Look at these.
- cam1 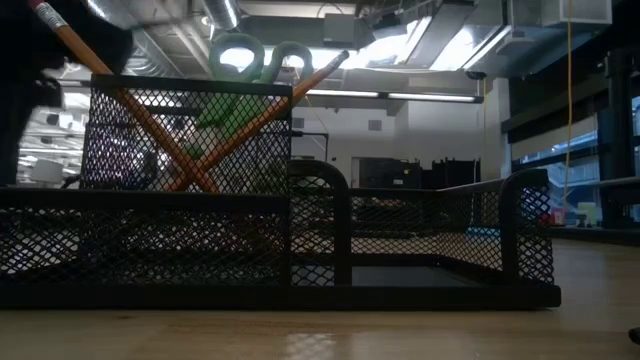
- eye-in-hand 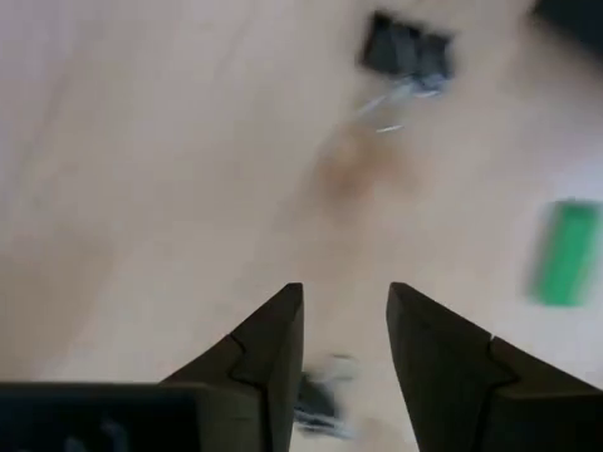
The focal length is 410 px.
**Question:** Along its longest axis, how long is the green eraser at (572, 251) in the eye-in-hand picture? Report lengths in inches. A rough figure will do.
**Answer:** around 2 inches

